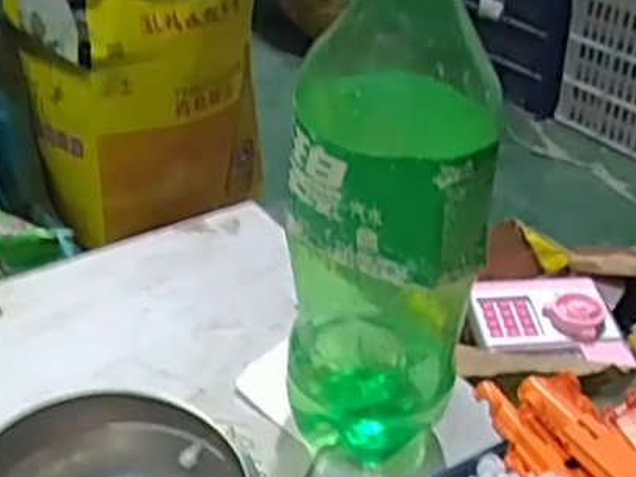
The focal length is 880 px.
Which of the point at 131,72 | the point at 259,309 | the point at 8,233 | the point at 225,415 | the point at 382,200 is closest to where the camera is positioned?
the point at 382,200

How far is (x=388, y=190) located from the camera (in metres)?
0.42

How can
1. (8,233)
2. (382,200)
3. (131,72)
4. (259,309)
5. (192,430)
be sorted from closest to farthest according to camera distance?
1. (382,200)
2. (192,430)
3. (259,309)
4. (8,233)
5. (131,72)

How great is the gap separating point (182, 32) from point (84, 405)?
2.299 ft

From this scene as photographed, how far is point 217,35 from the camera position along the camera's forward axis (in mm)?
1114

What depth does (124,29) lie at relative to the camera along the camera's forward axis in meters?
1.06

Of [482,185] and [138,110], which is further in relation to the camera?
[138,110]

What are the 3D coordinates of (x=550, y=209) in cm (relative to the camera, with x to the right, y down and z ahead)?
(51.6, -6.4, 194.8)

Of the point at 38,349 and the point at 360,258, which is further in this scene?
the point at 38,349

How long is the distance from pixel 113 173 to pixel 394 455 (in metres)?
0.72

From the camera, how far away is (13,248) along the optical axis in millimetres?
733

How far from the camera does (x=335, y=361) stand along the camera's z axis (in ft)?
1.93

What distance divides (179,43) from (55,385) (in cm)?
60.1

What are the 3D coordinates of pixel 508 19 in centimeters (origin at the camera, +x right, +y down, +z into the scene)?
(46.7, -53.6, 217.8)

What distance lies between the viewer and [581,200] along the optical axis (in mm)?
1906

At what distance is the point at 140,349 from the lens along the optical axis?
2.029ft

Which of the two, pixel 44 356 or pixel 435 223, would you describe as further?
pixel 44 356

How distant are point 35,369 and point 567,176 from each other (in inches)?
60.01

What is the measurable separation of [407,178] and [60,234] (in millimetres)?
416

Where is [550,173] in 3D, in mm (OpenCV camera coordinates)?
(511, -142, 1932)

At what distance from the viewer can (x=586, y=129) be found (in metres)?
2.12

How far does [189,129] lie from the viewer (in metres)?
1.18

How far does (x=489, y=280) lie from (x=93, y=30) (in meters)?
0.55
